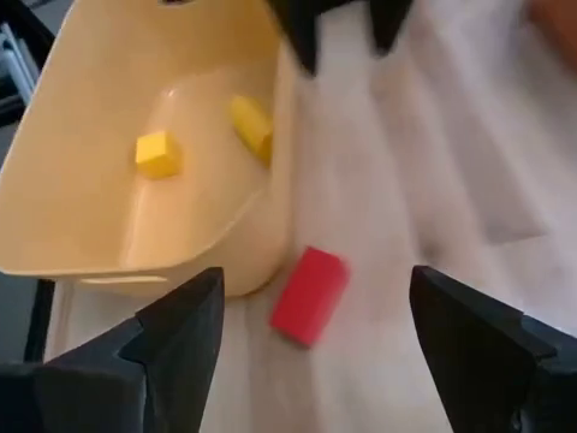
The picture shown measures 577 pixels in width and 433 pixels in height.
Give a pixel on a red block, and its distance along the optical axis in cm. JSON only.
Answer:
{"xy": [308, 295], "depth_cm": 25.7}

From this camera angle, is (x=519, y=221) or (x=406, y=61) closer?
(x=519, y=221)

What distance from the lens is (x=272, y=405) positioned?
0.261 metres

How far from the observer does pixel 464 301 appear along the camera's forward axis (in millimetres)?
82

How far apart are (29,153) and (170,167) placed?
0.367ft

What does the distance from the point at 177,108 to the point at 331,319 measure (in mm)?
275

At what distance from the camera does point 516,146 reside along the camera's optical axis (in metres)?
0.291

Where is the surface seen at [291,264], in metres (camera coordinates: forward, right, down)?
(0.301, 0.002, 0.037)

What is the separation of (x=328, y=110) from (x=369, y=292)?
0.566ft

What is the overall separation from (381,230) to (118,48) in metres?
0.296

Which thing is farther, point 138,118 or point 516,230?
point 138,118

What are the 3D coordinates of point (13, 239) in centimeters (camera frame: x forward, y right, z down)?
(26.7, -19.4, 1.7)

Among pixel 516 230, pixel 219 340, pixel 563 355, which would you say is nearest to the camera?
pixel 563 355

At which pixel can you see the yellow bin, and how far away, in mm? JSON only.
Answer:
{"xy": [69, 229], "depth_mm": 308}

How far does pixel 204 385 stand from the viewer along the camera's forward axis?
88mm

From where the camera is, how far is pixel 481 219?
0.904 ft

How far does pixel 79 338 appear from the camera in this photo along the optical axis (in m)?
0.326

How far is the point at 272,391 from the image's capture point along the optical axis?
0.265 metres

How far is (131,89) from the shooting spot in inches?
15.18
